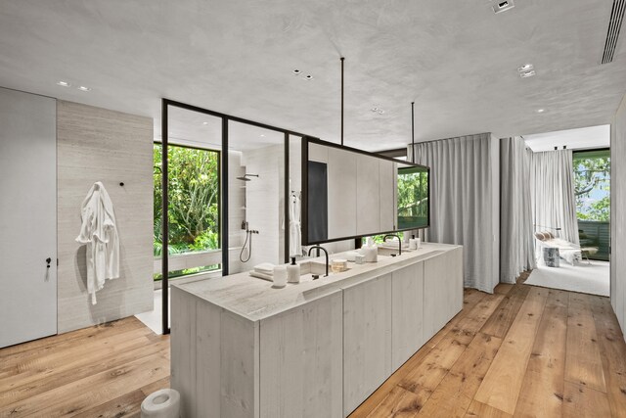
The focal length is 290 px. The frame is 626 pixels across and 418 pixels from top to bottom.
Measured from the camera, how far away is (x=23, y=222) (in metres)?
2.93

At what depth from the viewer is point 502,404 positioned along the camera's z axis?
2.04 metres

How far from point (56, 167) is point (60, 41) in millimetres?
1645

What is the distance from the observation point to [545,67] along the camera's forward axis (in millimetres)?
2404

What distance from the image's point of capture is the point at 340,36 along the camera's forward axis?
196 centimetres

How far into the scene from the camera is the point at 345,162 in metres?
2.38

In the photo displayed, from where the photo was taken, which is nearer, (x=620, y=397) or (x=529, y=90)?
(x=620, y=397)

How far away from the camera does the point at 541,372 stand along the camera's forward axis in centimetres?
245

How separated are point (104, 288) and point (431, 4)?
4137 millimetres

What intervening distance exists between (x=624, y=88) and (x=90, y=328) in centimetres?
605

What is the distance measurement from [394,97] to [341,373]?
263cm

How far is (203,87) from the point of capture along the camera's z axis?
2.80 m

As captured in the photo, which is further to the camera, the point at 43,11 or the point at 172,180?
the point at 172,180

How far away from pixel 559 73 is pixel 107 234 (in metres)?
4.76

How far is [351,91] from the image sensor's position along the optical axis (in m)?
2.93

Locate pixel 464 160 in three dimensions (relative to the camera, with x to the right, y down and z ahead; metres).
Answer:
(2.51, -0.81, 4.89)

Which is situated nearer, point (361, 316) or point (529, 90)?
point (361, 316)

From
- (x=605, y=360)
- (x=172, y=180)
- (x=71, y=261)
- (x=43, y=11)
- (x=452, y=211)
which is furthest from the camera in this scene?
(x=452, y=211)

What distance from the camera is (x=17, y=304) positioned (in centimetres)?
289

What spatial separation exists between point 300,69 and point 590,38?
79.7 inches

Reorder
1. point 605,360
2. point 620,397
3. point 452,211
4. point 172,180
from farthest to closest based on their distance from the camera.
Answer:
point 452,211 → point 172,180 → point 605,360 → point 620,397

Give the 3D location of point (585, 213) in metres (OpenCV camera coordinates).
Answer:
(6.53, 0.12, 7.05)

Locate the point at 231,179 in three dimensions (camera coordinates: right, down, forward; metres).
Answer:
(-1.03, -0.37, 3.70)
